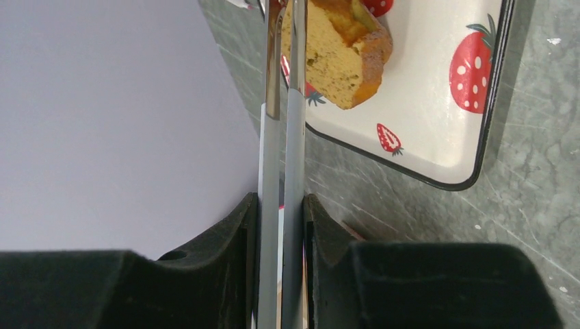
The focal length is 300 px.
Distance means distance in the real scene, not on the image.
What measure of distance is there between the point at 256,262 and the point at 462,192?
28.5 centimetres

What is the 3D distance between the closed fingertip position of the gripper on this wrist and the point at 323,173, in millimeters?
416

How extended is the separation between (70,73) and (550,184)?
588 mm

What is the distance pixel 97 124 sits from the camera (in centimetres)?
47.6

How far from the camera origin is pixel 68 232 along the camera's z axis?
512 millimetres

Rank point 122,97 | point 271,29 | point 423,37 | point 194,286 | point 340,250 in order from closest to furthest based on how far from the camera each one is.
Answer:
point 194,286
point 340,250
point 271,29
point 423,37
point 122,97

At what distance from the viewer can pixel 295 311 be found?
0.112 m

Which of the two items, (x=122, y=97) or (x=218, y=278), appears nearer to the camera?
(x=218, y=278)

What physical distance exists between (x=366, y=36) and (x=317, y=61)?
0.224ft

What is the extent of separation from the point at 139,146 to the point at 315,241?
1.765 ft

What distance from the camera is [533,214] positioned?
274 mm

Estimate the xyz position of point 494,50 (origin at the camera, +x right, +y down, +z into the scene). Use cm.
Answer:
(13.4, -7.6, 19.8)

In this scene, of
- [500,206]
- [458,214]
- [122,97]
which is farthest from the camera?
[122,97]

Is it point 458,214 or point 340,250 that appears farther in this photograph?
point 458,214

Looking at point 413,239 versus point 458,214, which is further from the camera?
point 413,239

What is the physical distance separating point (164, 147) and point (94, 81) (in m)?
0.162

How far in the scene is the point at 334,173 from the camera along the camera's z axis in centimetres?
52.8

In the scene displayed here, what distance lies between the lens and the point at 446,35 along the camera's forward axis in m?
0.226

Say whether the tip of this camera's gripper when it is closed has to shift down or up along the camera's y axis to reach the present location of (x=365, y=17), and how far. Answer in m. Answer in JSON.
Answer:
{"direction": "up", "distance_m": 0.139}

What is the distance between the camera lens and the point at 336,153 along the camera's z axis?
47.6cm

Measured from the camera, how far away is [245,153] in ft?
2.310

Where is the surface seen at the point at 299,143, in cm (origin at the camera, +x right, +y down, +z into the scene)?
(0.2, -0.9, 13.3)

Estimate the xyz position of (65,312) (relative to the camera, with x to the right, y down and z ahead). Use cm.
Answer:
(-2.3, 1.5, 3.0)

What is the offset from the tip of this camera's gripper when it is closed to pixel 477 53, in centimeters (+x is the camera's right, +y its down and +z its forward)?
(14.0, -9.9, 6.8)

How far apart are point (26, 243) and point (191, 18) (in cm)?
45.8

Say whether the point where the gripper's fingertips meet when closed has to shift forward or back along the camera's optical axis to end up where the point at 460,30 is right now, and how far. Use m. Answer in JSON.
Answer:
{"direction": "forward", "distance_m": 0.067}

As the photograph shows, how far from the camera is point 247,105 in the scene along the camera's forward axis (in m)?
0.628
